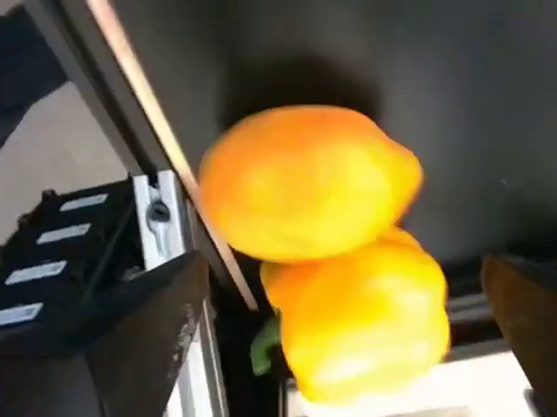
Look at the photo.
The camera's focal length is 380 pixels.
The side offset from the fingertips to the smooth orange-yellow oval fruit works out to 17 millimetres to the left.
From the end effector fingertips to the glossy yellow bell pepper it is 42 millimetres.
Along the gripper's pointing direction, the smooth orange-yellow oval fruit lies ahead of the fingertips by 24 millimetres.
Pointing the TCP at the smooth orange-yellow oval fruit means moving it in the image up.
